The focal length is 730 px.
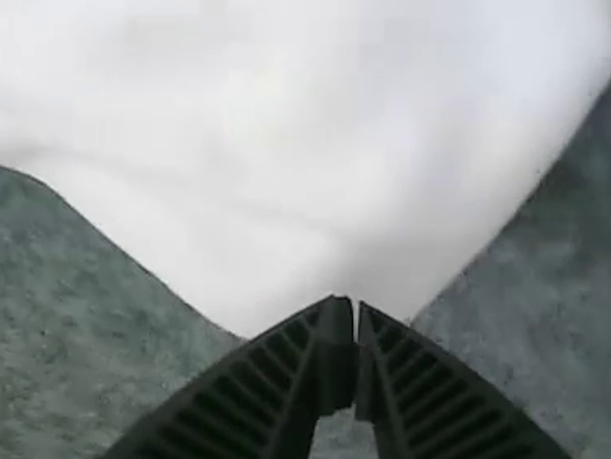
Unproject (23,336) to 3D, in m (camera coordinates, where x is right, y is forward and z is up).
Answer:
(-0.072, 0.201, -0.027)

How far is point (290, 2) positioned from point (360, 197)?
41mm

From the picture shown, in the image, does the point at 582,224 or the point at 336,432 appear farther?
the point at 336,432

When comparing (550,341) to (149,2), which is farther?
(550,341)

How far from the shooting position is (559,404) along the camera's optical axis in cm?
17.7

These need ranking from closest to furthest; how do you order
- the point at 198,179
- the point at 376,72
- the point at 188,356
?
the point at 376,72, the point at 198,179, the point at 188,356

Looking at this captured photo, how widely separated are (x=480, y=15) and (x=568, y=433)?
0.11 meters

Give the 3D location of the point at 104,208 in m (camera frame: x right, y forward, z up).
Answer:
(-0.044, 0.167, 0.005)

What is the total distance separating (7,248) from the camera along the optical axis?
0.18 m

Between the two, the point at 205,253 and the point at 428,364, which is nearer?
the point at 428,364

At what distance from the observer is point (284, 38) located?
0.14 m

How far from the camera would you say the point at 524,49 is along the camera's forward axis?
0.13 metres

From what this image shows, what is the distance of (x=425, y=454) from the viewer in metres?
0.09

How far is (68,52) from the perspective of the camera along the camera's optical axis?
0.486ft

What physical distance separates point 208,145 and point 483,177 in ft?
0.19

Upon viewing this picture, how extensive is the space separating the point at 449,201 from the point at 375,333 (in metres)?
0.04

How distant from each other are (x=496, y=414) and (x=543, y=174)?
0.06 m

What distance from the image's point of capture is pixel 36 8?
145 mm

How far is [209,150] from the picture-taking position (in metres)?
0.15

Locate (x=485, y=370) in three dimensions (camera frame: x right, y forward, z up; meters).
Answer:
(0.044, 0.175, -0.034)

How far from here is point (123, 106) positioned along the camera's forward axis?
5.99 inches

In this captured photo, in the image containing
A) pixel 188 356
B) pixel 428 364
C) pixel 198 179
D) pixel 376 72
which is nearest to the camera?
pixel 428 364
